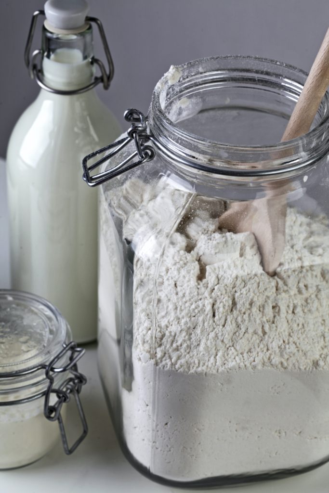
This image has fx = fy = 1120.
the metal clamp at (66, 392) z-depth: 711 millimetres
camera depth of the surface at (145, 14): 918 millimetres
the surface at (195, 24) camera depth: 917 millimetres
